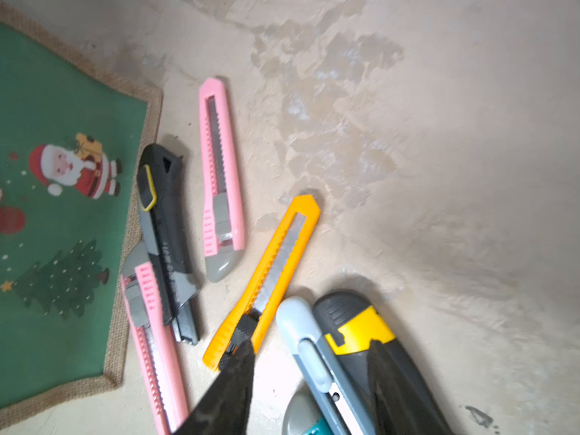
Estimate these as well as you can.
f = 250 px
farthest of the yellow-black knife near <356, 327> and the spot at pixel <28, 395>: spot at pixel <28, 395>
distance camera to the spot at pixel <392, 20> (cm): 19.0
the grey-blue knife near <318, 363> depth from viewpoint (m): 0.169
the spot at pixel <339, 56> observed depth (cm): 20.0
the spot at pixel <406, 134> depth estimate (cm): 17.8
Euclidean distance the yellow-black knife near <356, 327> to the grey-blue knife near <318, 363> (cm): 3.6
